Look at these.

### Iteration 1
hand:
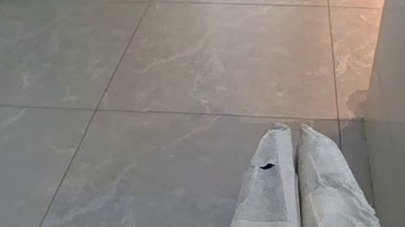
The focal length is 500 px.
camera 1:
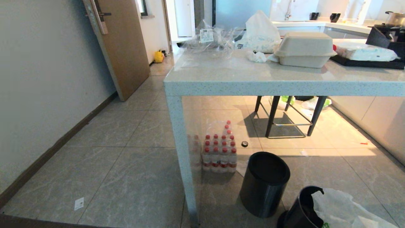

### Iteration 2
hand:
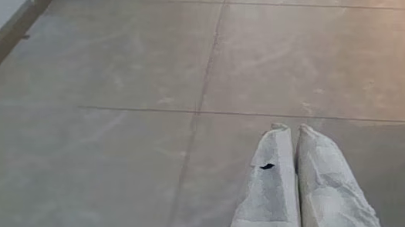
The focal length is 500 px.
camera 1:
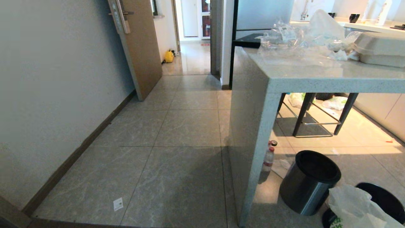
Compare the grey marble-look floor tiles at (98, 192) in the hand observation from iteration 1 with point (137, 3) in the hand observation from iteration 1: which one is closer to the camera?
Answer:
grey marble-look floor tiles at (98, 192) in the hand observation from iteration 1
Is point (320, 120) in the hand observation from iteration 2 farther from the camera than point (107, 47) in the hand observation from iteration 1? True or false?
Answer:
false
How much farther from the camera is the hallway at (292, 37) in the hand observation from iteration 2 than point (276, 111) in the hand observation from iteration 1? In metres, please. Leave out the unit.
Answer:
0.29
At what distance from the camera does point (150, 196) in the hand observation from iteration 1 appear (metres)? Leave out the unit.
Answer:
1.07
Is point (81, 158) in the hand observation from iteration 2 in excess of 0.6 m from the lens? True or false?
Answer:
true
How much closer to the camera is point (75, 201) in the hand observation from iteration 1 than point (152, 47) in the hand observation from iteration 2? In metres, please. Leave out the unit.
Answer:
0.49
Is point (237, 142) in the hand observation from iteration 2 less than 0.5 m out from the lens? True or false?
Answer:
false
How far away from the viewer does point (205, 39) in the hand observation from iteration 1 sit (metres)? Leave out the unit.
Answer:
1.58
